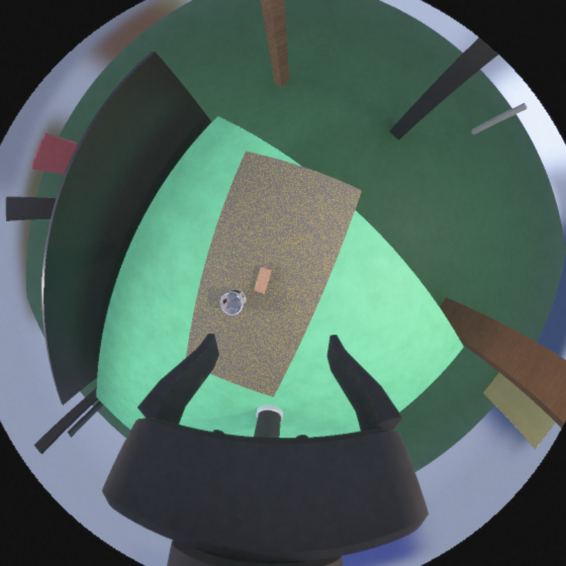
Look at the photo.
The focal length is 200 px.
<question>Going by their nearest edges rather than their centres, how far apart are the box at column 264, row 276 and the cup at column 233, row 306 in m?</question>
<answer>0.03</answer>
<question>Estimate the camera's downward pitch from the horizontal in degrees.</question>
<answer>78</answer>
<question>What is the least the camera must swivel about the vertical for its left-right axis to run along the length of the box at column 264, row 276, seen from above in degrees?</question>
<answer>73</answer>
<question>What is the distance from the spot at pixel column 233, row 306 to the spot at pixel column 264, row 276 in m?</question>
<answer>0.11</answer>
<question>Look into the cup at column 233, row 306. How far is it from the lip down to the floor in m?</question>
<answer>0.04</answer>
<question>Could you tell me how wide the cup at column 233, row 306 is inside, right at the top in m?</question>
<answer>0.05</answer>
